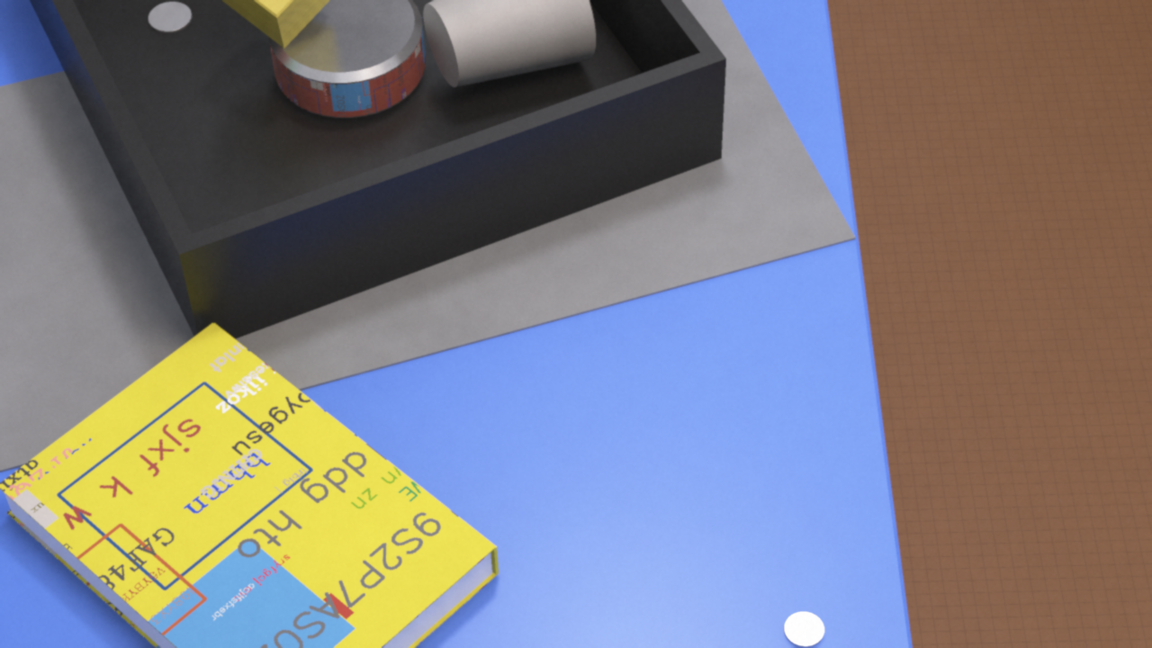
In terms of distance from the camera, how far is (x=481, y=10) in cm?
120.9

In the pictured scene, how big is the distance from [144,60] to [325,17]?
4.42 inches

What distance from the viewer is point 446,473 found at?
1093mm

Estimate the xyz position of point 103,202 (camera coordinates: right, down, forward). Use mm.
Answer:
(-255, -65, 1208)

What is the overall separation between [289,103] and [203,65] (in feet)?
0.20

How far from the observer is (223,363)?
1.11 meters

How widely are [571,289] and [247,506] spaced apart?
0.706 feet

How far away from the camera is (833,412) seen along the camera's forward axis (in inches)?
43.81

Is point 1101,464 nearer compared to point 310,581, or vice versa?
point 310,581

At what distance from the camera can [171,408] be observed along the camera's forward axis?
1.09m

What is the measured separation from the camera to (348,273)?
1.15 metres

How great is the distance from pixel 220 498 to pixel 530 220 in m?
0.24

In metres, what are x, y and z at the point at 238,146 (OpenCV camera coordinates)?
(-0.185, -0.097, 1.229)

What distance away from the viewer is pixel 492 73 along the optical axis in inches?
48.21

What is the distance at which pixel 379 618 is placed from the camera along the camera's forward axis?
101.1cm

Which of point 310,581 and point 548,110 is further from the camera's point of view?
point 548,110

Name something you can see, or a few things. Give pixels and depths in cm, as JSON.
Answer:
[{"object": "coin", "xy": [804, 629], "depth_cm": 103.1}, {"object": "cup", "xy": [507, 36], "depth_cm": 121.1}]
